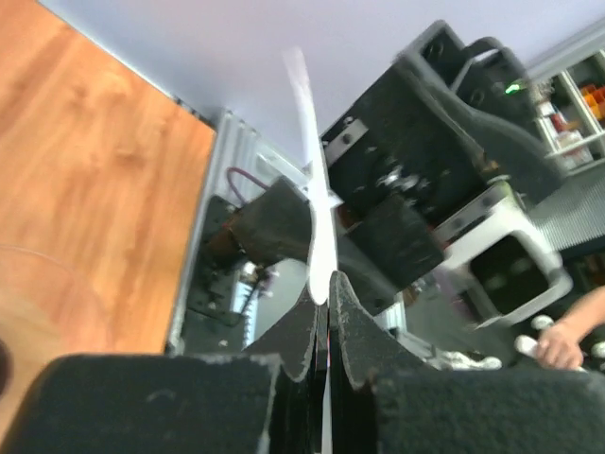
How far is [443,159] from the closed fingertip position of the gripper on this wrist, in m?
0.106

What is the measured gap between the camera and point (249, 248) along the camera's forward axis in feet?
1.747

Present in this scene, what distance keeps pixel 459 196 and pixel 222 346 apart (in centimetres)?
43.8

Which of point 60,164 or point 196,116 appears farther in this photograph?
point 196,116

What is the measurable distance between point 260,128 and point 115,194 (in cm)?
36.5

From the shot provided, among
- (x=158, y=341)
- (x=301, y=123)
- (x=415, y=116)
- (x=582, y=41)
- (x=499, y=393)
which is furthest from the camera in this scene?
(x=301, y=123)

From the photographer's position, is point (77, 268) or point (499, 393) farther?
point (77, 268)

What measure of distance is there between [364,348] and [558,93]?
213.16 inches

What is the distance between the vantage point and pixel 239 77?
0.744 metres

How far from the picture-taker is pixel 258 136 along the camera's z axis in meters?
0.845

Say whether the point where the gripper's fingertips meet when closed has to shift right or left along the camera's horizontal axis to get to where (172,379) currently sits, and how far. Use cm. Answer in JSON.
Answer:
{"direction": "left", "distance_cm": 2.0}

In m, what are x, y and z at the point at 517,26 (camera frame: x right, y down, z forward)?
(0.348, -0.325, 0.635)

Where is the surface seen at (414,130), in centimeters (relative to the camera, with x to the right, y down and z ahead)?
(5.8, -5.0, 20.9)

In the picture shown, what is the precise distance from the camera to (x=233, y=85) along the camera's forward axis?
76.0 cm

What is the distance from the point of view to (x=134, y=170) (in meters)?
0.586

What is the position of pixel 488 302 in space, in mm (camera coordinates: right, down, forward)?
(109, 44, 232)

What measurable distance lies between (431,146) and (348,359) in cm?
16.4

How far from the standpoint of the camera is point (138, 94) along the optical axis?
649mm

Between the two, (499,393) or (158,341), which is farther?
(158,341)

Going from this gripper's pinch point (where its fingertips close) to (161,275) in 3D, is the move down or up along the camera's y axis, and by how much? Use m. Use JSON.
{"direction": "down", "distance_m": 0.045}

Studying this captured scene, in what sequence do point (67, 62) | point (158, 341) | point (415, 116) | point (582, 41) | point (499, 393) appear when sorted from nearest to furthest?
point (499, 393)
point (415, 116)
point (158, 341)
point (67, 62)
point (582, 41)

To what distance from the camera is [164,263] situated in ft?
1.841

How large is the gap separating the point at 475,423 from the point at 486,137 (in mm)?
178

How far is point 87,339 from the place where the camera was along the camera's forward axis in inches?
17.77

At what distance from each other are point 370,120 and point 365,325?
145mm

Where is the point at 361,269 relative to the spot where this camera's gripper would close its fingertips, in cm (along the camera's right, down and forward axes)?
(2.3, 0.4, 7.6)

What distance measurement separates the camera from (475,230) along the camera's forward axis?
0.222 meters
